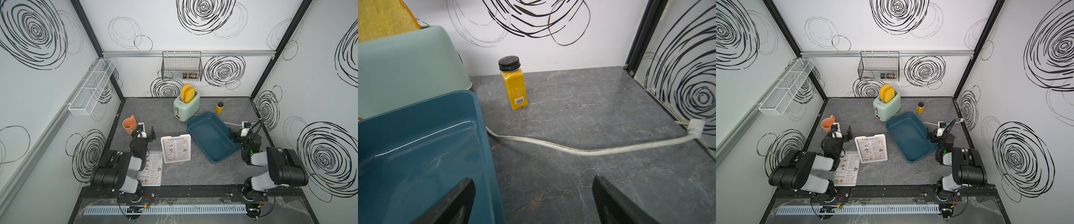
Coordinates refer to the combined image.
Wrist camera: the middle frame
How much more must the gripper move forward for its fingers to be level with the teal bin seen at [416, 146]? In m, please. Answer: 0.127
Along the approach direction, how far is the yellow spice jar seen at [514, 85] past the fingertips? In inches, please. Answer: 7.7
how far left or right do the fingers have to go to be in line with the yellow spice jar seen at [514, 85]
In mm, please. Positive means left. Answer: 43
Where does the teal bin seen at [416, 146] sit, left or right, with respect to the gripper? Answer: left
